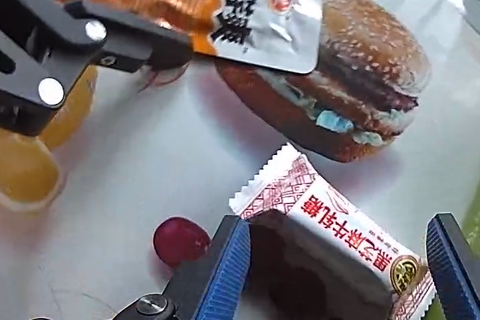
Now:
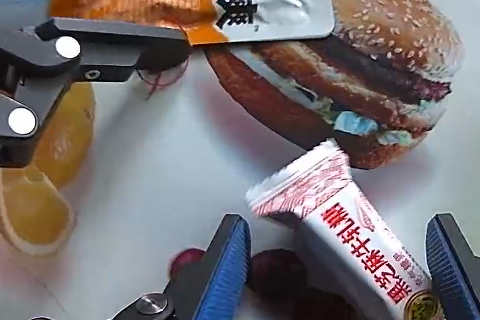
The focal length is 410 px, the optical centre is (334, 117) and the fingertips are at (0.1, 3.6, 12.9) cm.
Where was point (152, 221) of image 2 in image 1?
[142, 191]
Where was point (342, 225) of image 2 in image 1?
[321, 213]
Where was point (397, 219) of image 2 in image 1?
[369, 208]
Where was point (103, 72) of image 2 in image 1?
[118, 60]
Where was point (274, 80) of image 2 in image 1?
[266, 76]
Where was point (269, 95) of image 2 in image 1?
[261, 88]
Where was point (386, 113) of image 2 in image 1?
[362, 116]
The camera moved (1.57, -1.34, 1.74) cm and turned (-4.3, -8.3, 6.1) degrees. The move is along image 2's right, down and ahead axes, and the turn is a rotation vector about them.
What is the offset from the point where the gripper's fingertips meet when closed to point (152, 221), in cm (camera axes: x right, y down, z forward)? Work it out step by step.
Same point in image 1: (142, 191)
Lens distortion: noticeable, but triangulation still works here
Without the rotation = (142, 191) rotated by (4.3, 8.3, -6.1) degrees = (219, 172)
Parallax in x = 219 - 152 = 67 px
Pixels from centre = 219 - 334 = -115 px
Depth = (focal length * move right - pixels from centre * move ahead) / parallax = (410 * 1.57 - (-115) * 1.74) / 67 = (643.7 - (-200.1)) / 67 = 843.8 / 67 = 12.6 cm
Right of the camera ≈ -6.2 cm
Down from the camera ≈ 3.5 cm
Offset = (right, down, depth) - fingertips = (-6.2, 3.5, 12.6) - (0.1, 3.6, 12.9) = (-6.3, -0.1, -0.3) cm
Between the fingers? no
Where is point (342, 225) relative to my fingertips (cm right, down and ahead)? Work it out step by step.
Same point in image 1: (321, 213)
Lens distortion: small
Without the rotation = (321, 213) rotated by (4.3, 8.3, -6.1) degrees = (389, 179)
Parallax in x = 389 - 342 = 47 px
Pixels from centre = 389 - 334 = 55 px
Depth = (focal length * move right - pixels from centre * move ahead) / parallax = (410 * 1.57 - 55 * 1.74) / 47 = (643.7 - 95.7) / 47 = 548 / 47 = 11.7 cm
Right of the camera = (x - centre x) * depth / focal length = (342 - 334) * 11.7 / 410 = 0.2 cm
Down from the camera = (y - centre y) * depth / focal length = (225 - 117) * 11.7 / 410 = 3.1 cm
Offset = (right, down, depth) - fingertips = (0.2, 3.1, 11.7) - (0.1, 3.6, 12.9) = (0.1, -0.5, -1.2) cm
Between the fingers? yes
